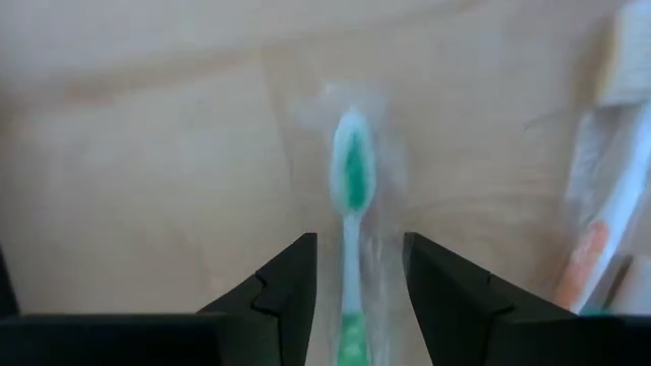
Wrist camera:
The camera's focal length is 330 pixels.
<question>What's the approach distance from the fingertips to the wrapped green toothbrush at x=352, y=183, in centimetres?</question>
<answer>0.7 centimetres forward.</answer>
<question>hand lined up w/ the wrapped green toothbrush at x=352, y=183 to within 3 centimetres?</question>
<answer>yes</answer>
